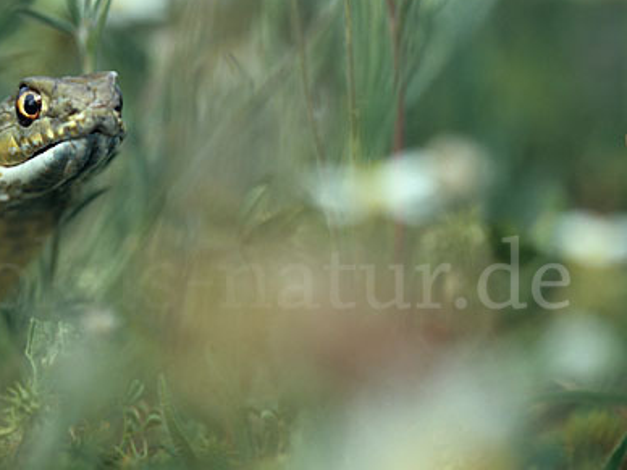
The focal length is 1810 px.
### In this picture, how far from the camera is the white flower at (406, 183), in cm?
44.4 cm

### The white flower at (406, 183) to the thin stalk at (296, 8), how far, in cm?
7.2 cm

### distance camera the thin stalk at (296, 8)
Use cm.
39.2 cm

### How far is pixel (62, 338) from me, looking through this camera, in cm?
34.6 cm

